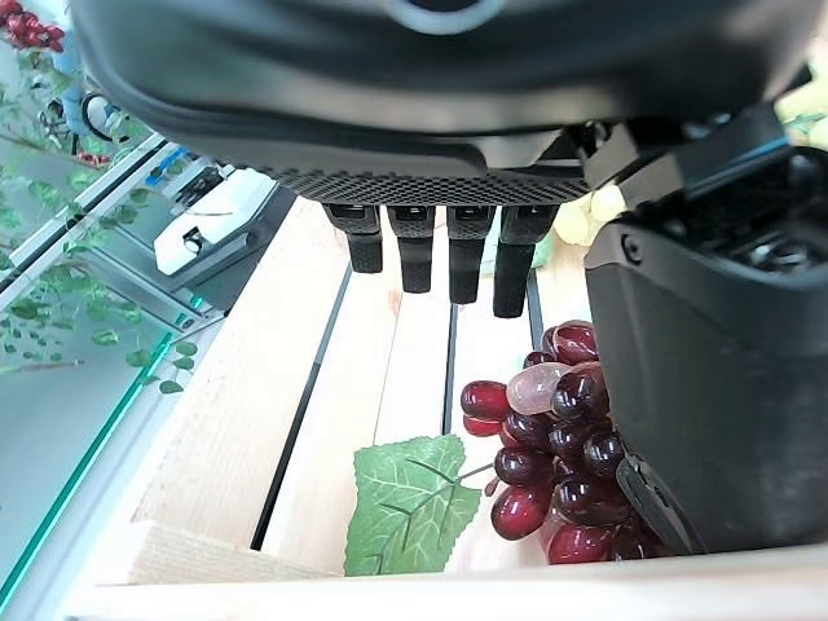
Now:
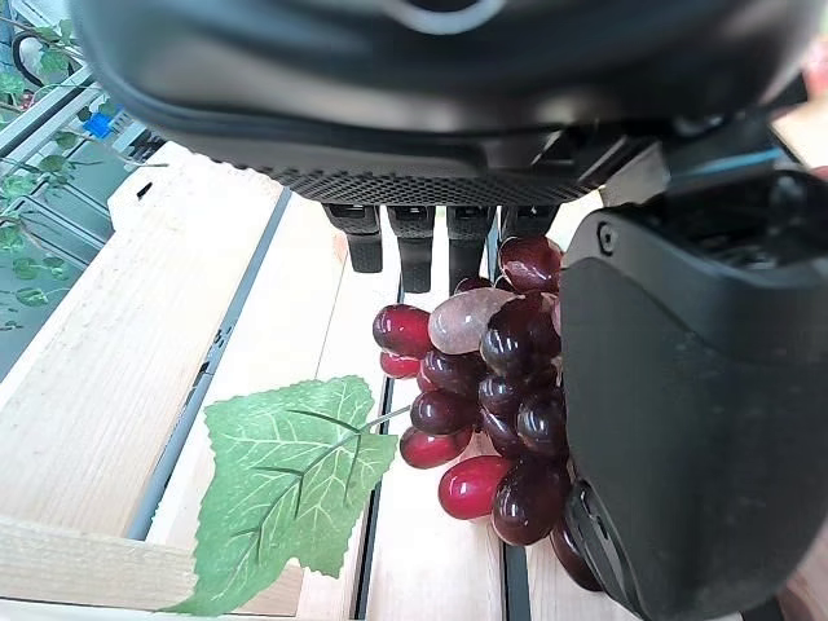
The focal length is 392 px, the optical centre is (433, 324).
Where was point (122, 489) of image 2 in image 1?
[246, 513]
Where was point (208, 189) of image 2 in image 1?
[303, 261]
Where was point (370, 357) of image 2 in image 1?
[434, 405]
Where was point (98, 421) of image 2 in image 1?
[231, 455]
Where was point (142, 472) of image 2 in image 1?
[260, 499]
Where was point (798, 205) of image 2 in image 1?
on the gripper
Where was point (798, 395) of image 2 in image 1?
on the gripper
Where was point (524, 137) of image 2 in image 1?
on the gripper
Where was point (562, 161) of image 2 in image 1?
on the gripper
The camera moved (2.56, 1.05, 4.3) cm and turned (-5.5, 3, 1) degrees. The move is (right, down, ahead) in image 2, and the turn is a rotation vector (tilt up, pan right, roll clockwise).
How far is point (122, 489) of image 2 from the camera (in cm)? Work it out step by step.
Match in image 1: (246, 513)
Lens distortion: small
Corrected for the turn = (246, 513) rotated by (5.5, -3, -1) degrees = (231, 476)
Parallax in x = 231 − 122 = 109 px
Pixels from centre = 231 − 433 = -202 px
Depth = (focal length × move right − pixels from centre × move ahead) ÷ parallax = (392 × 2.56 − (-202) × 4.3) ÷ 109 = (1003.52 − (-868.6)) ÷ 109 = 1872.12 ÷ 109 = 17.2 cm
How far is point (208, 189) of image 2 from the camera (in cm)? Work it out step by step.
Match in image 1: (303, 261)
Lens distortion: small
Corrected for the turn = (303, 261) rotated by (5.5, -3, -1) degrees = (275, 223)
Parallax in x = 275 − 208 = 67 px
Pixels from centre = 275 − 433 = -158 px
Depth = (focal length × move right − pixels from centre × move ahead) ÷ parallax = (392 × 2.56 − (-158) × 4.3) ÷ 67 = (1003.52 − (-679.4)) ÷ 67 = 1682.92 ÷ 67 = 25.1 cm
